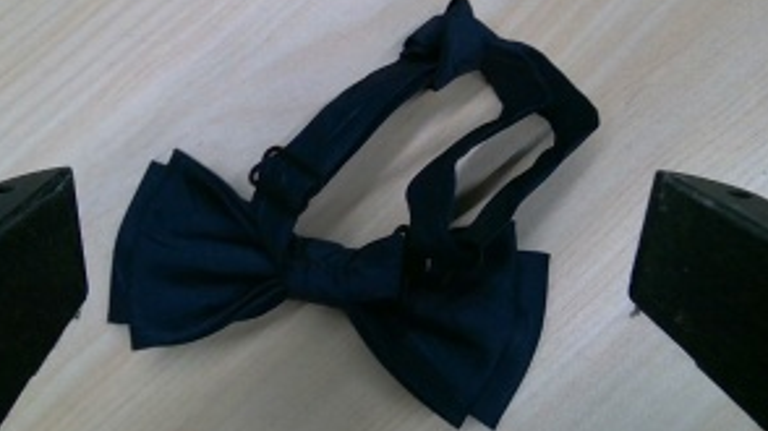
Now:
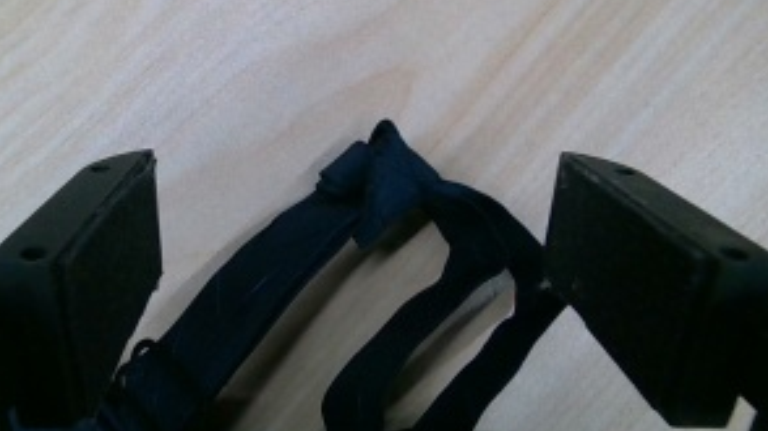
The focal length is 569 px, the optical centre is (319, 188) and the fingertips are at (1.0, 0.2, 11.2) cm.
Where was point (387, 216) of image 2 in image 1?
[458, 66]
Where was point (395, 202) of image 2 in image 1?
[464, 54]
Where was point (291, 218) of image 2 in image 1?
[379, 73]
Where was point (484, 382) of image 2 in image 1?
[525, 186]
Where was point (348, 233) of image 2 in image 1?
[425, 79]
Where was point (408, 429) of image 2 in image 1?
[468, 226]
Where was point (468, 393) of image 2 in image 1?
[514, 193]
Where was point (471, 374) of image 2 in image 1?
[517, 184]
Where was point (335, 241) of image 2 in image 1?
[416, 84]
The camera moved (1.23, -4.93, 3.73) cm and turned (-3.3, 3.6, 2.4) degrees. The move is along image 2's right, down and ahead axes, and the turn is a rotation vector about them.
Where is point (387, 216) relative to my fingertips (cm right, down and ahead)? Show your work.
Same point in image 1: (458, 66)
Lens distortion: small
With the camera's turn undone = (458, 66) rotated by (3.3, -3.6, -2.4) degrees = (416, 28)
Shift in y = 28 − 216 = -188 px
Pixels from centre = 28 − 188 = -160 px
Depth = (focal length × move down − pixels from centre × move ahead) ÷ shift = (569 × (-4.93) − (-160) × 3.73) ÷ (-188) = (-2805.17 − (-596.8)) ÷ (-188) = -2208.37 ÷ (-188) = 11.7 cm
Right of the camera = (x − centre x) × depth ÷ focal length = (387 − 319) × 11.7 ÷ 569 = 1.4 cm
Down from the camera = (y − centre y) × depth ÷ focal length = (216 − 188) × 11.7 ÷ 569 = 0.6 cm
From the fingertips = (right, down, depth) − fingertips = (1.4, 0.6, 11.7) − (1.0, 0.2, 11.2) = (0.4, 0.4, 0.5) cm
Would closing now pinch that exact spot? yes
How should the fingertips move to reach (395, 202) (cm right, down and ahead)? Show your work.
Same point in image 1: (464, 54)
Lens distortion: small
With the camera's turn undone = (464, 54) rotated by (3.3, -3.6, -2.4) degrees = (422, 16)
Shift in y = 16 − 202 = -186 px
Pixels from centre = 16 − 188 = -172 px
Depth = (focal length × move down − pixels from centre × move ahead) ÷ shift = (569 × (-4.93) − (-172) × 3.73) ÷ (-186) = (-2805.17 − (-641.56)) ÷ (-186) = -2163.61 ÷ (-186) = 11.6 cm
Right of the camera = (x − centre x) × depth ÷ focal length = (395 − 319) × 11.6 ÷ 569 = 1.5 cm
Down from the camera = (y − centre y) × depth ÷ focal length = (202 − 188) × 11.6 ÷ 569 = 0.3 cm
From the fingertips = (right, down, depth) − fingertips = (1.5, 0.3, 11.6) − (1.0, 0.2, 11.2) = (0.5, 0.1, 0.4) cm
Would closing now pinch that exact spot? yes
